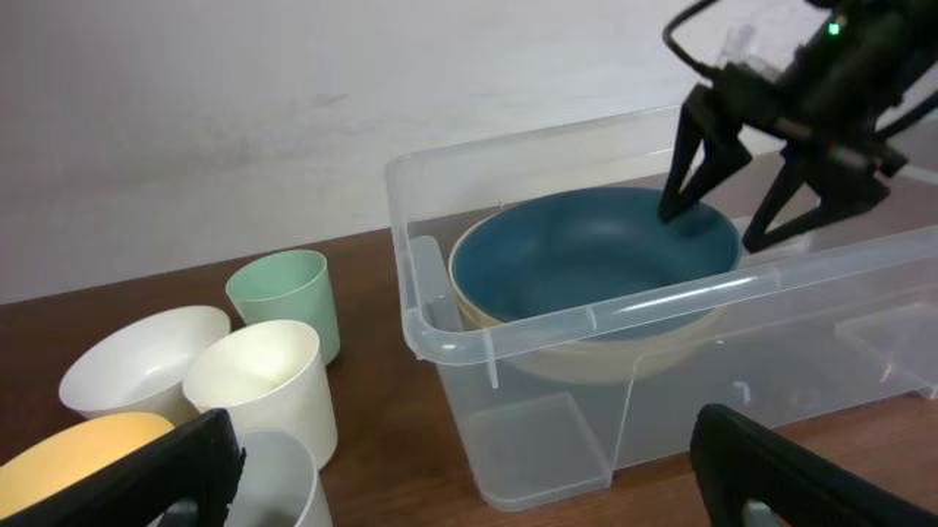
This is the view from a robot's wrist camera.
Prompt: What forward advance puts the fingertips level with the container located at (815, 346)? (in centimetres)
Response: About 13.4 cm

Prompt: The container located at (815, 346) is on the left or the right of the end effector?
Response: Right

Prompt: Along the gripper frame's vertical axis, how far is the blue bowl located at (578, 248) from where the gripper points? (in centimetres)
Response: Down by 10.4 cm

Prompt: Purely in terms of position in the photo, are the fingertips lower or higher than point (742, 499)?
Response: Higher

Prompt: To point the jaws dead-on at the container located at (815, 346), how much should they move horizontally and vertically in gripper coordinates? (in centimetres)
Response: Right by 18.2 cm / down by 7.6 cm

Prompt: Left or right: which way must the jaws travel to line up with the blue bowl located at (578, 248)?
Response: Right

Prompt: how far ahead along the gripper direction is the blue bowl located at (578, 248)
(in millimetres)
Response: About 324 mm

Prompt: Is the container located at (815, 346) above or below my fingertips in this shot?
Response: Above

